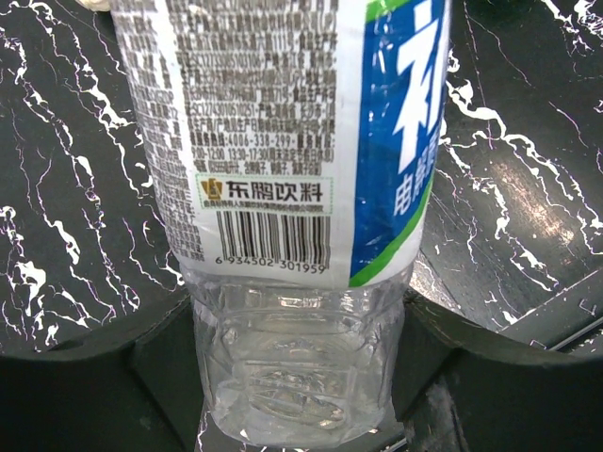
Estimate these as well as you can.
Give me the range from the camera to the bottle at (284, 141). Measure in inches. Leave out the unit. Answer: 2.6
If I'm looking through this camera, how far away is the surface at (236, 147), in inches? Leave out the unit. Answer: 2.6
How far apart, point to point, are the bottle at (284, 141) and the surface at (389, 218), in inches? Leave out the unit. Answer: 1.0
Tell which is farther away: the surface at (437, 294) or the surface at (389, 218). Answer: surface at (437, 294)
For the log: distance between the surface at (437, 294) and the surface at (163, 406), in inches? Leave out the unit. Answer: 11.6
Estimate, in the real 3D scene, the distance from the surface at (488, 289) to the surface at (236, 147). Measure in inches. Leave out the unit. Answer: 12.9
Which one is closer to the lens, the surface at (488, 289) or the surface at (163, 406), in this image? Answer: surface at (163, 406)
